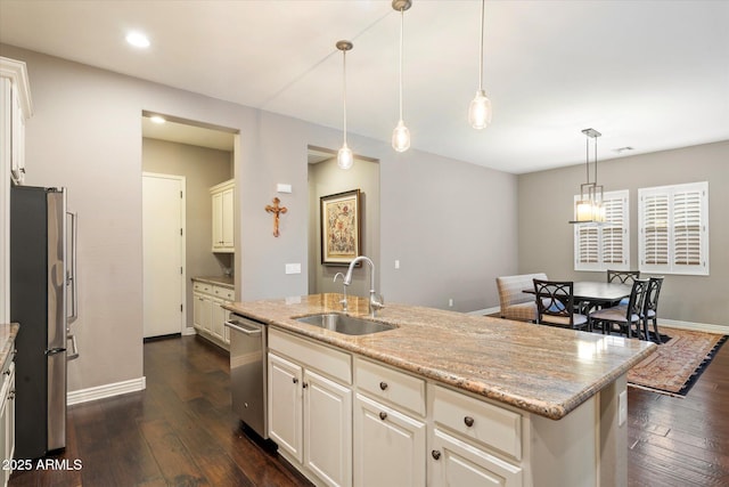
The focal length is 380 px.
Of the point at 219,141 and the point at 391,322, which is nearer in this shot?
the point at 391,322

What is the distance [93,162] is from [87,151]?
0.10 m

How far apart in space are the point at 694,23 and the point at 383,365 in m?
3.14

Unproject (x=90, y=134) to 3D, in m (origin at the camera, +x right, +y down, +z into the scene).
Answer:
(-2.30, -0.92, 3.17)

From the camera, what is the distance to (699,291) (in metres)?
5.72

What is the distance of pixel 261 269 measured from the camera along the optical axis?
161 inches

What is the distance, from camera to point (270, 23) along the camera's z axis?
2.58 metres

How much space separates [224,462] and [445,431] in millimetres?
1604

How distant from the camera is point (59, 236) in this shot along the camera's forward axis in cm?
232

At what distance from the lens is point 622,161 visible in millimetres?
6488

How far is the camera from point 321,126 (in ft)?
15.3

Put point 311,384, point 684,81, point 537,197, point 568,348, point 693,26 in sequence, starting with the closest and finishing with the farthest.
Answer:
point 568,348 → point 311,384 → point 693,26 → point 684,81 → point 537,197

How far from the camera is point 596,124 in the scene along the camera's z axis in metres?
4.74

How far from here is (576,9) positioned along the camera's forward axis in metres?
2.45

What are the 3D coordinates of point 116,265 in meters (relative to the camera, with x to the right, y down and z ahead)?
(-2.16, 0.19, 3.28)

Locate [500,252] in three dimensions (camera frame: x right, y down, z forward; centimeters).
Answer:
(270, 18, 749)

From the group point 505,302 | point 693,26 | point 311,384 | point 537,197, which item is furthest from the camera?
point 537,197

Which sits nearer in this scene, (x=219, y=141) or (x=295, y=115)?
(x=295, y=115)

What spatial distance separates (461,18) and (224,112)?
2.51 metres

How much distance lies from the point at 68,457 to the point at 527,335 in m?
2.79

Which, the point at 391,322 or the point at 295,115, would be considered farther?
the point at 295,115

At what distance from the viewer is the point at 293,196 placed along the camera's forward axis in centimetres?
436

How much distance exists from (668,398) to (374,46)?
148 inches
